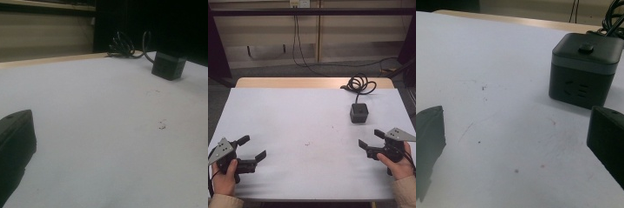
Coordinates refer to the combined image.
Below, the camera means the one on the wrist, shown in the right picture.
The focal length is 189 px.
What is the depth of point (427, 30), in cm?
44.4
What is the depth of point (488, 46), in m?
0.342
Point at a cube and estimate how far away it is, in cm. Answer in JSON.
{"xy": [584, 71], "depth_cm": 17.4}
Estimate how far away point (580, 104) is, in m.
0.199
